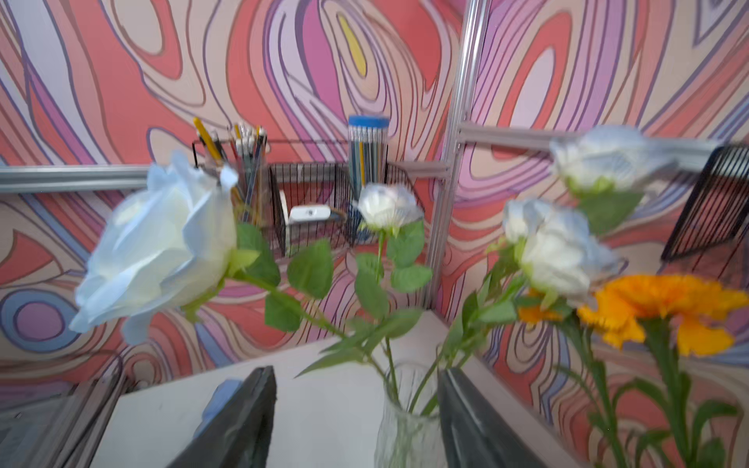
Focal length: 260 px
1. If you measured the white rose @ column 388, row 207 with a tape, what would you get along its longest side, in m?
Around 0.080 meters.
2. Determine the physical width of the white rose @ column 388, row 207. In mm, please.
Around 49 millimeters.
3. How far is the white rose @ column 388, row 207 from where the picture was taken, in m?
Around 0.323 meters.
